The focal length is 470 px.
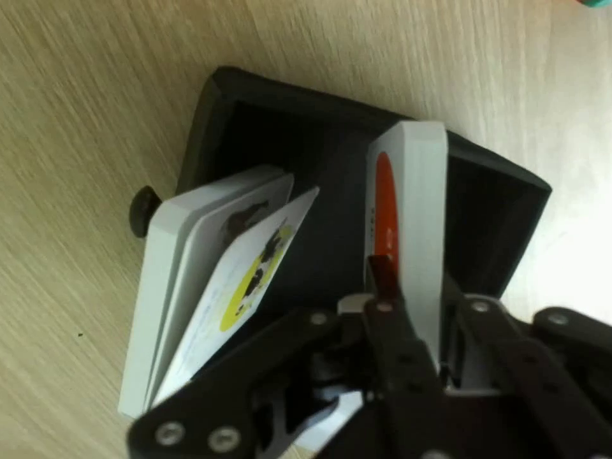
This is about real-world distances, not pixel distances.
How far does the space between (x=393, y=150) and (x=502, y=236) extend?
141 millimetres

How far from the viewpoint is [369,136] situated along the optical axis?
25.9cm

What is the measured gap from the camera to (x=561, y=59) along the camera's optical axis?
0.27 meters

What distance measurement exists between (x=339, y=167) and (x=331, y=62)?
0.06 metres

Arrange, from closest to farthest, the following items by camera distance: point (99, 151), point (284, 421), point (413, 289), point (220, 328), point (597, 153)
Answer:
point (284, 421)
point (413, 289)
point (220, 328)
point (99, 151)
point (597, 153)

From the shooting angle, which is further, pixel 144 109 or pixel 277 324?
pixel 144 109

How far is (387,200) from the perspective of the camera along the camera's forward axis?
0.505 feet

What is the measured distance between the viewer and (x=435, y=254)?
0.449ft

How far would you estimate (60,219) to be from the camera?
244mm

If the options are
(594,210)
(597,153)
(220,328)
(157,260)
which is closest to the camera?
(157,260)

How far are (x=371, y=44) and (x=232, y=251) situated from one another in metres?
0.14

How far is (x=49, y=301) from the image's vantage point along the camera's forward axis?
26.3 centimetres

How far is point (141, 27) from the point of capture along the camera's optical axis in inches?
8.42

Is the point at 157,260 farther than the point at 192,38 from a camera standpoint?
No

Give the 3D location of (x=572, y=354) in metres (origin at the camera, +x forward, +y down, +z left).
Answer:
(0.111, 0.030, -0.064)

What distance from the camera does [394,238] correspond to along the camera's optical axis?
0.14 metres

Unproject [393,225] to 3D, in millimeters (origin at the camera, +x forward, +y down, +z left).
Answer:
(147, -1, -28)

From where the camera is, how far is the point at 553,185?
0.31 metres

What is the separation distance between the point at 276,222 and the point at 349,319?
84 mm

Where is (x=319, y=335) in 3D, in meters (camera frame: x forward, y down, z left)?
(0.113, 0.026, -0.003)

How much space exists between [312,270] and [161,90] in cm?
13.5

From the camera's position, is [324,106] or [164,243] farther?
[324,106]

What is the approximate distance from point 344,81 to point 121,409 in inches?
7.22
